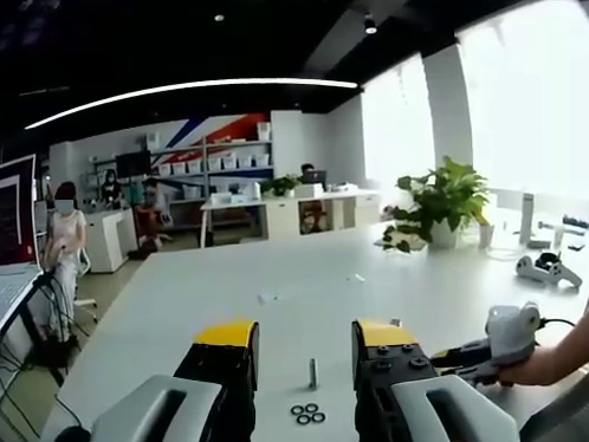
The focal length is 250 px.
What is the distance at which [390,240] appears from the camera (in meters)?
0.947

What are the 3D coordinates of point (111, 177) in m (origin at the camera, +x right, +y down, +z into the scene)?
(-3.419, -0.764, 3.699)

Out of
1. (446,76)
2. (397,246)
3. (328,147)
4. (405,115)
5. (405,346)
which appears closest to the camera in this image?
(405,346)

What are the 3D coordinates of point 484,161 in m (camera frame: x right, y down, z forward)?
(2.026, -0.618, 2.045)

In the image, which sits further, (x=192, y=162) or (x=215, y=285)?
(x=192, y=162)

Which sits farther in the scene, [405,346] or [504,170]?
[504,170]

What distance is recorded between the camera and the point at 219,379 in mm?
66

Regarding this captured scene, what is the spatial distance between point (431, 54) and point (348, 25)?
1.166 m

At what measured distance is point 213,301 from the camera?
61.9 cm

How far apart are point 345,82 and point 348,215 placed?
98.46 inches

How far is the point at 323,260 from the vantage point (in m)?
0.909

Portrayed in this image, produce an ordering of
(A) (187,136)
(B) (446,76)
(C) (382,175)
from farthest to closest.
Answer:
(A) (187,136) > (C) (382,175) > (B) (446,76)

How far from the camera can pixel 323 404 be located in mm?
285

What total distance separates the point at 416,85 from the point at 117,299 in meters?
3.832

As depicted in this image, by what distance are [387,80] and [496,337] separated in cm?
421.0

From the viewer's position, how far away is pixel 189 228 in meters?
4.434

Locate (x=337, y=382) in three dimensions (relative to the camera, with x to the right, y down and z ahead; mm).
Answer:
(66, 255, 330)

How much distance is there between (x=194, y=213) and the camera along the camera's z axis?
4.408 metres

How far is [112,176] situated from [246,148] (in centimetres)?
269.0

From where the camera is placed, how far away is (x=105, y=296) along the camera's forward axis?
2.096 m

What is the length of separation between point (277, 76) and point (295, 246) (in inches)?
152.23

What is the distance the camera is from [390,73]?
3.277 metres
